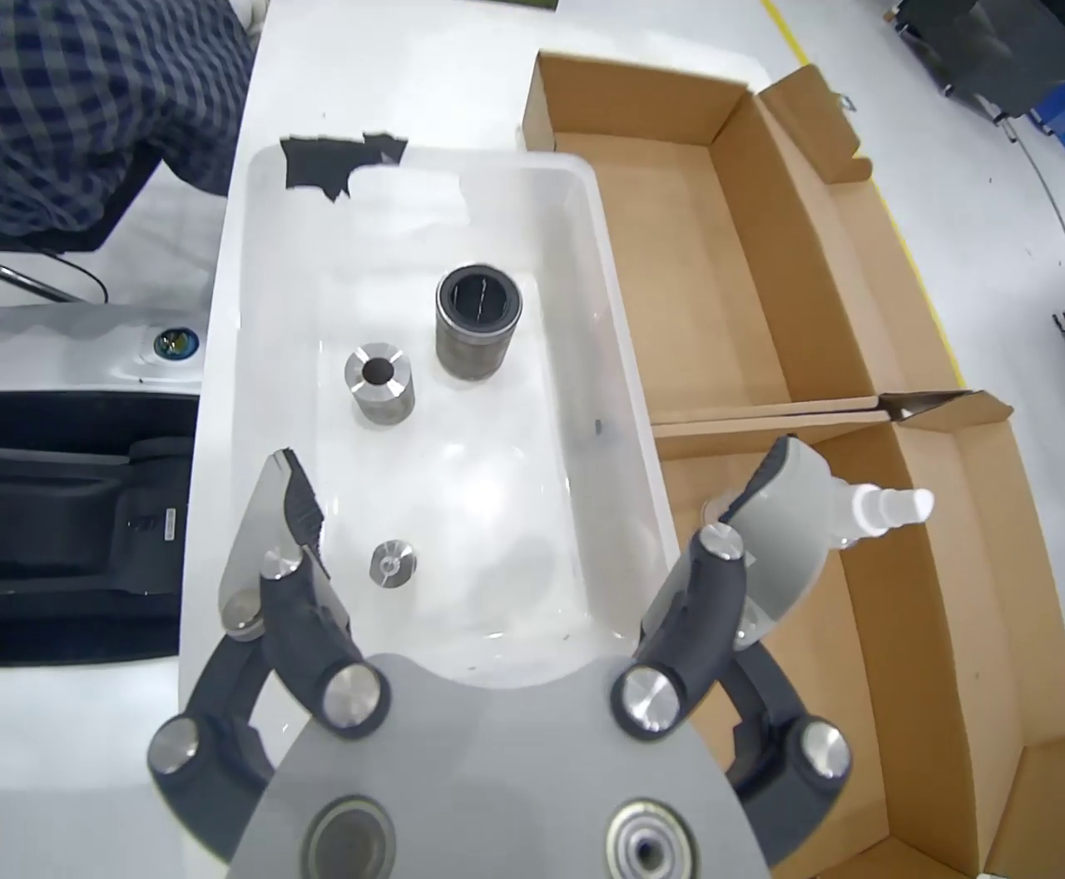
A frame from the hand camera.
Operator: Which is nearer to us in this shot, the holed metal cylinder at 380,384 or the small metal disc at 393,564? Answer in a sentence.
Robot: When the holed metal cylinder at 380,384 and the small metal disc at 393,564 are compared by distance to the camera, the closer is the small metal disc.
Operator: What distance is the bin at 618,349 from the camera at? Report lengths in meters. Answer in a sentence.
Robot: Along the camera's viewing axis, the bin at 618,349 is 0.213 meters out.
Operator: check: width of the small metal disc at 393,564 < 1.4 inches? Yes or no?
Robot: Yes.
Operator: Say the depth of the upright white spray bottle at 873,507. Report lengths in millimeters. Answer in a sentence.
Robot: In this image, the depth of the upright white spray bottle at 873,507 is roughly 181 millimeters.
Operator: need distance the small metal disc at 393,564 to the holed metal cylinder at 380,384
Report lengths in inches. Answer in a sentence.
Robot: The distance of the small metal disc at 393,564 from the holed metal cylinder at 380,384 is about 4.2 inches.
